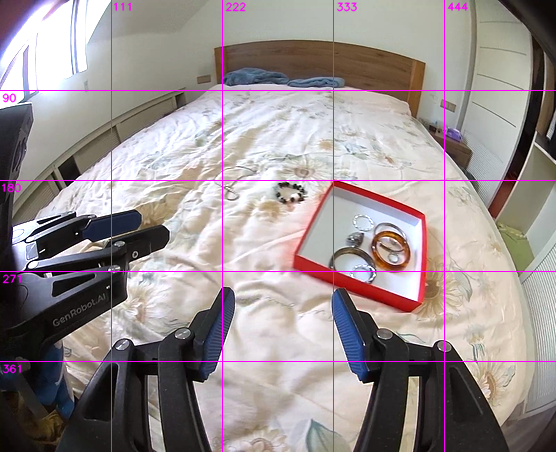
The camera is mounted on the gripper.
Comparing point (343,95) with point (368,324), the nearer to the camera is point (368,324).
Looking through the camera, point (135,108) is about 1.26 m away.
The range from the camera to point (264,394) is 0.19 m.
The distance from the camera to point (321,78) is 1.19 m.
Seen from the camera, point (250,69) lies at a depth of 1.31 m.
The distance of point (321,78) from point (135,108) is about 1.53 m.
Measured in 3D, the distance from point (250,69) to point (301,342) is 1.84 m.
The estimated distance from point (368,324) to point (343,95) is 1.48 m.
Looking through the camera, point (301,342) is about 0.24 m away.
